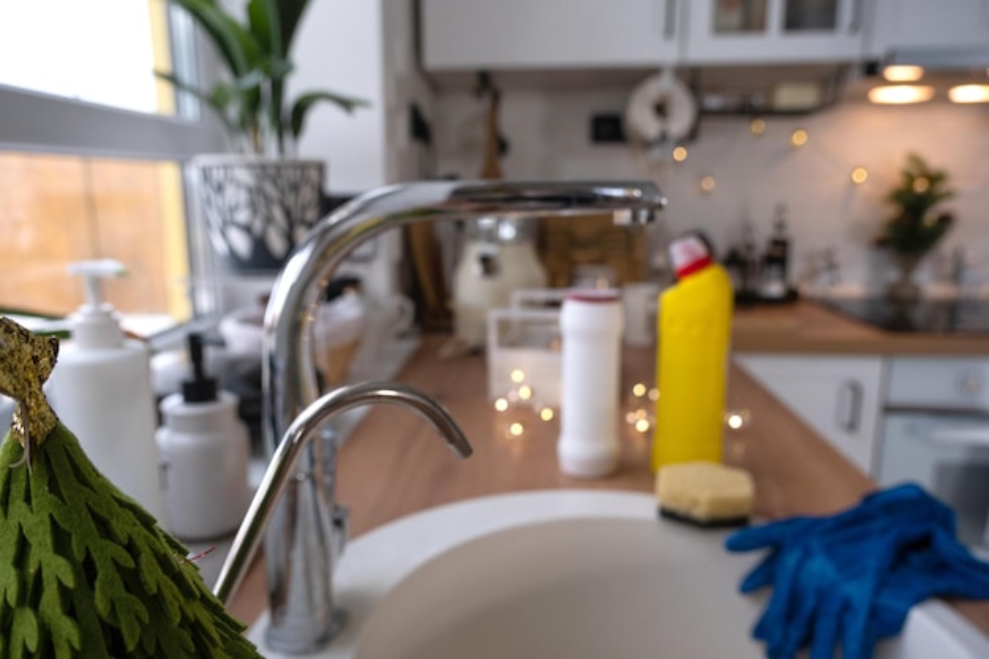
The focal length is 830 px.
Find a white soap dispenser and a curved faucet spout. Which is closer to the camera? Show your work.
White soap dispenser: pixel (108, 392), depth ≈ 60.6 cm
Curved faucet spout: pixel (296, 449), depth ≈ 51.1 cm
Depths: 51.1 < 60.6
Closer: curved faucet spout
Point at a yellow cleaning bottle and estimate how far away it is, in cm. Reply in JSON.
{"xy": [692, 356], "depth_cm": 86.5}
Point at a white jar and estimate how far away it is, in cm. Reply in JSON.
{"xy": [590, 383], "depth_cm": 89.9}
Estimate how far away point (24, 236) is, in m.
0.950
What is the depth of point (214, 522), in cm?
75.1
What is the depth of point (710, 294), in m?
0.849
